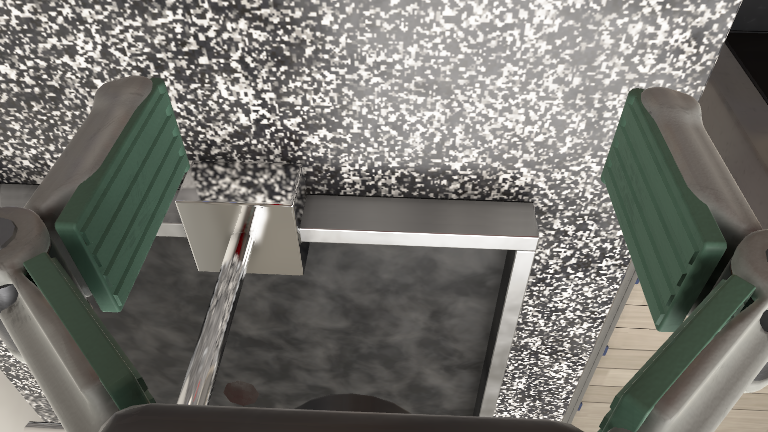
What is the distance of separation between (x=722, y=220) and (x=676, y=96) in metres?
0.03

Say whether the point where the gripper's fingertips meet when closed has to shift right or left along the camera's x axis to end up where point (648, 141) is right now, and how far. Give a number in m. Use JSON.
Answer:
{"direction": "right", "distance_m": 0.048}

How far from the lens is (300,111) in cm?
54.8

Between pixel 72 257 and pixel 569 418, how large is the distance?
288.6 cm

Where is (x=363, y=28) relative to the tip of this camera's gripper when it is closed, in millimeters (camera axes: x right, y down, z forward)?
(-19, -131, 353)

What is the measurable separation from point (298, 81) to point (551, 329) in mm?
450

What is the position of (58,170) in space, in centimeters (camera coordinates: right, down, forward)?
(-5.7, -0.8, 10.7)

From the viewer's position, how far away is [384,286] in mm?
693

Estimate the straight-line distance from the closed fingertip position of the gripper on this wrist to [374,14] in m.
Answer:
0.37

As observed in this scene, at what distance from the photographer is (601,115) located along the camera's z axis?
533 mm

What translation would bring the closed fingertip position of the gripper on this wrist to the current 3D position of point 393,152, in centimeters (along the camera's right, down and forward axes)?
(0.7, -4.1, 44.0)

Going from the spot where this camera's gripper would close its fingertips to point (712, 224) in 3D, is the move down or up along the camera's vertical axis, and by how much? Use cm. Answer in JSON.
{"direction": "down", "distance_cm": 2.1}

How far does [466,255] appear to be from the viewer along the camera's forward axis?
64.8 centimetres

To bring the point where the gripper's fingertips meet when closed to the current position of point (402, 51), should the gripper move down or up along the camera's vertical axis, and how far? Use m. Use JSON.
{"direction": "up", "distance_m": 0.116}

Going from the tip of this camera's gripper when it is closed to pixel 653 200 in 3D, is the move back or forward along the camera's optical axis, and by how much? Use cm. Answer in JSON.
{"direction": "back", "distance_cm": 2.3}

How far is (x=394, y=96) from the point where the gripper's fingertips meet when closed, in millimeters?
406

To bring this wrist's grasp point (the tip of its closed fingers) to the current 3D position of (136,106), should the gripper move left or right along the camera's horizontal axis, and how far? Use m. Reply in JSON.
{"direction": "left", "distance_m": 0.051}

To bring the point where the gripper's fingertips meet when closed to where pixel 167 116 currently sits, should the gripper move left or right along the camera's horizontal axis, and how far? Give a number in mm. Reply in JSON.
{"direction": "left", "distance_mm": 49}

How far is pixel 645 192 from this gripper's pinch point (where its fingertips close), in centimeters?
5.4

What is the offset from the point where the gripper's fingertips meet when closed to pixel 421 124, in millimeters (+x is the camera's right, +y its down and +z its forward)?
(32, -63, 416)
